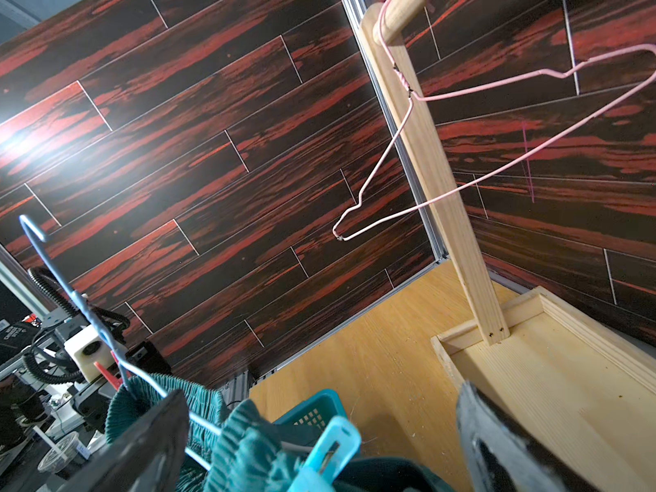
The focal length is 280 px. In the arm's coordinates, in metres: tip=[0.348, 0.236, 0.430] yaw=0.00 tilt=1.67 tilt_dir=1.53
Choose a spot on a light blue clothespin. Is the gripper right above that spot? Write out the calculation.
Light blue clothespin: pixel (329, 451)
Where the gripper would land: below the image
Gap right in the image ≈ -0.013 m
Gap up in the image ≈ 0.011 m
Image right, in the arm's axes = (cos(yaw), sin(yaw)) = (cos(0.00), sin(0.00)) = (1.000, 0.000)
Image up, in the arm's axes = (-sin(yaw), cos(yaw)) = (0.000, 1.000)
Move = gap right * image right + gap up * image up = -0.013 * (1.000, 0.000) + 0.011 * (0.000, 1.000) = (-0.013, 0.011) m
New position = tip + move = (0.348, 0.236) + (-0.013, 0.011) = (0.335, 0.247) m
Distance to move = sqrt((-0.013)^2 + 0.011^2) = 0.017 m
Lined up (within 0.02 m)? 0.017 < 0.02, so yes
